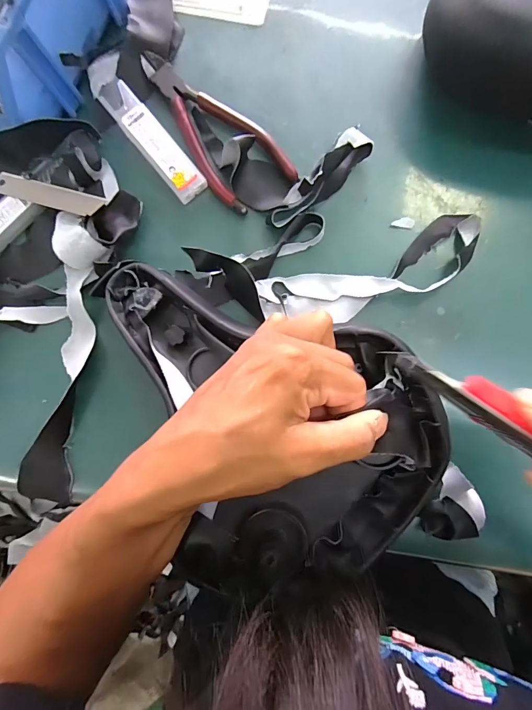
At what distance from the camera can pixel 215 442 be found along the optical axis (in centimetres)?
15.1

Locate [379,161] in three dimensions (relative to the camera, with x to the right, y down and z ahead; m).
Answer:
(0.089, -0.152, 0.289)

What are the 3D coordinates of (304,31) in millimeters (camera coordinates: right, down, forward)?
(32, -262, 299)

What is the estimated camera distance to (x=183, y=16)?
308mm

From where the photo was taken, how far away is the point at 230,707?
5.17 inches

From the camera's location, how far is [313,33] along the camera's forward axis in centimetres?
29.8

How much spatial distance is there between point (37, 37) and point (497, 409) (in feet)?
1.21

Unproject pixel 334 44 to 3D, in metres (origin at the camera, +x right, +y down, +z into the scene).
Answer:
(0.055, -0.248, 0.295)

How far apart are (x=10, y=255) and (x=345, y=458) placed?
12.12 inches

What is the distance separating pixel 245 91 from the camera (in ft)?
0.98

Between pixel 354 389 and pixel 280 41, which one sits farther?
pixel 280 41

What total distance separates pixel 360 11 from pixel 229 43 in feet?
0.35

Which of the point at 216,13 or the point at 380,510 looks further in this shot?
the point at 216,13

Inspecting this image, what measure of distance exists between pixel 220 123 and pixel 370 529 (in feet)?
1.05

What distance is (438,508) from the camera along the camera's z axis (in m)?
0.25

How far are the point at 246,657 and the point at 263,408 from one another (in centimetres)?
9.9

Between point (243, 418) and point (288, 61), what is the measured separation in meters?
0.30

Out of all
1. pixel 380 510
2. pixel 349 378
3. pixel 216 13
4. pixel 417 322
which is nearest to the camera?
pixel 349 378

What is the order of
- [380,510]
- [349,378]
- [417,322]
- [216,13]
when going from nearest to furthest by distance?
[349,378]
[380,510]
[417,322]
[216,13]

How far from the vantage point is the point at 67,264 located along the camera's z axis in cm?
28.4

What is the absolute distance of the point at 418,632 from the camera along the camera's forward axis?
283 millimetres

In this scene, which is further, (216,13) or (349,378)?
(216,13)

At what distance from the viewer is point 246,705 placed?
0.13 m
